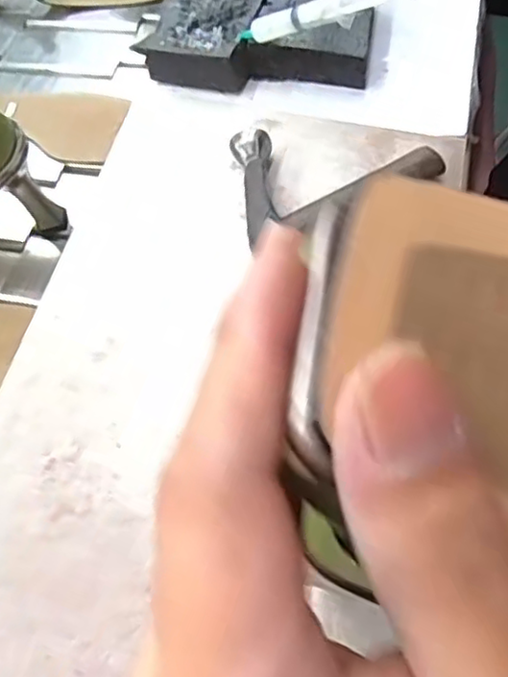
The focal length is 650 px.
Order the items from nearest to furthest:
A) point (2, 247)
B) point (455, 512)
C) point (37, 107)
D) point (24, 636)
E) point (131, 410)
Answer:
point (455, 512), point (24, 636), point (131, 410), point (2, 247), point (37, 107)

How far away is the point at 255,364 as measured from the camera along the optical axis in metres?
0.110

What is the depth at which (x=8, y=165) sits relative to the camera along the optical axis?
1.426ft

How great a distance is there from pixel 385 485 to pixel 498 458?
4.1cm

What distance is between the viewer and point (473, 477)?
102 mm

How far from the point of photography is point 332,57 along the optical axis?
437mm

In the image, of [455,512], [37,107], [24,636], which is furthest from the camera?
[37,107]

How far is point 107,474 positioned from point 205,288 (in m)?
0.117

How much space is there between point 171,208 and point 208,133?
0.068m

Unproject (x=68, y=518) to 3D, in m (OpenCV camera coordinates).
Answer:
(-0.093, 0.088, 0.362)

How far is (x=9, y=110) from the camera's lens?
1.899 feet

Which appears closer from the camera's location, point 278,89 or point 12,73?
point 278,89

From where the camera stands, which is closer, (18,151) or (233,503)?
(233,503)

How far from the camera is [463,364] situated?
128mm

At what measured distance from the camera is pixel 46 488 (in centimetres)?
37.0

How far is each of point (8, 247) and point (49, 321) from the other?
14.1 centimetres

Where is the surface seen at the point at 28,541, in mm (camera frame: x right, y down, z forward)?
(-112, 98, 360)

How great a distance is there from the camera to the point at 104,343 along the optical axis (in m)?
0.399

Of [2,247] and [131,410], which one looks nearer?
[131,410]

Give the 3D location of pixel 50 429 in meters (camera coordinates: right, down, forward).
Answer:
(-0.111, 0.047, 0.384)

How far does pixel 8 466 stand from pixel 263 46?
31.6 cm

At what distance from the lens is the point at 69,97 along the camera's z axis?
578 millimetres

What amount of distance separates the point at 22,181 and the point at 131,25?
0.256 m
